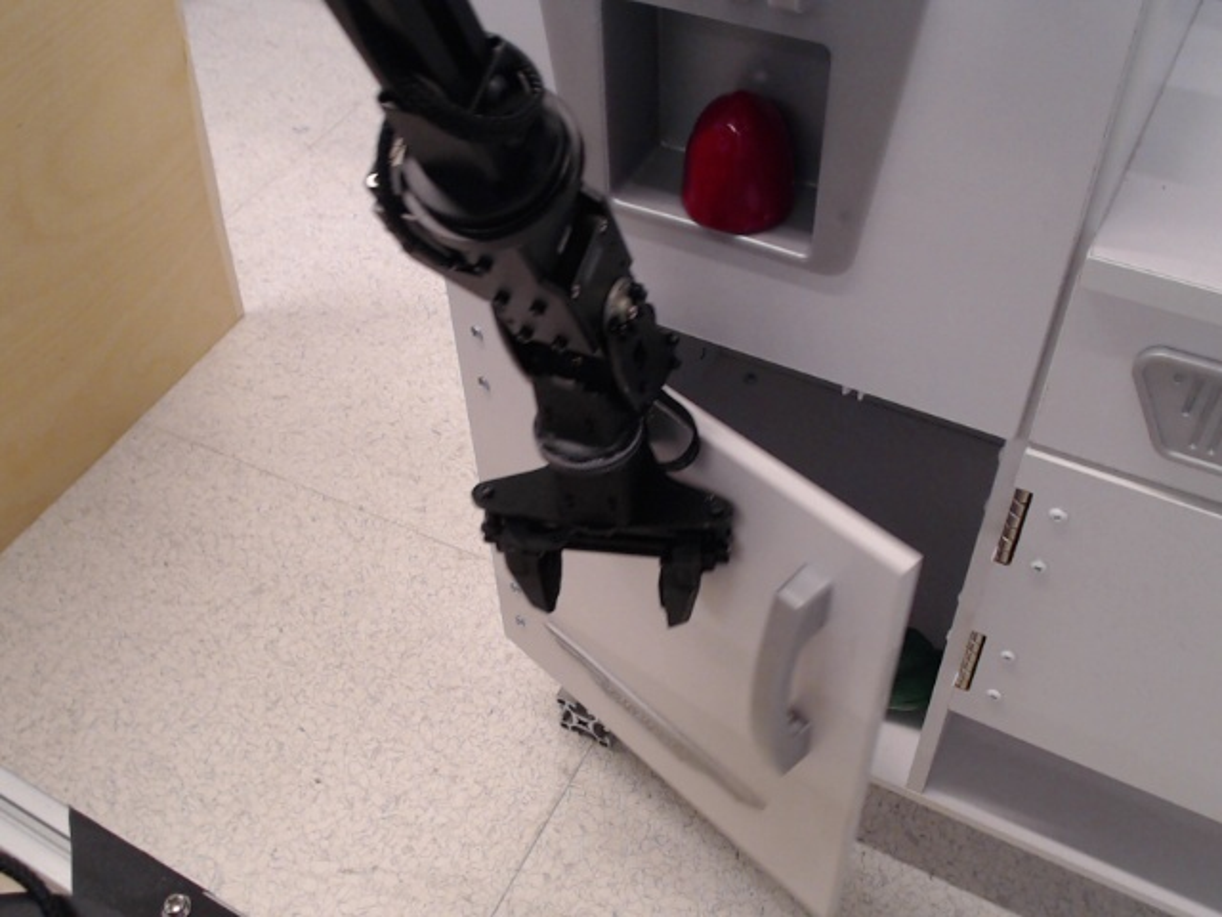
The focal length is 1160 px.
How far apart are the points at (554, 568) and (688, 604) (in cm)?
6.5
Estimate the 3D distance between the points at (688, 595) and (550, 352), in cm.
12.7
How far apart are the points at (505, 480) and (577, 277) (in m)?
0.148
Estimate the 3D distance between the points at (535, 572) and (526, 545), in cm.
1.6
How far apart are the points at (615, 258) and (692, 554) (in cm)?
14.4
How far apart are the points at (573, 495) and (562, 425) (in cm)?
3.9
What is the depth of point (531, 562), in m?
0.470
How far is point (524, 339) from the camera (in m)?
0.368
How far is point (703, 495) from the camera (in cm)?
45.1
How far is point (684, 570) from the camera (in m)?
0.454
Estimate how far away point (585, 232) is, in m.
0.338
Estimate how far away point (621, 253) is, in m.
0.355
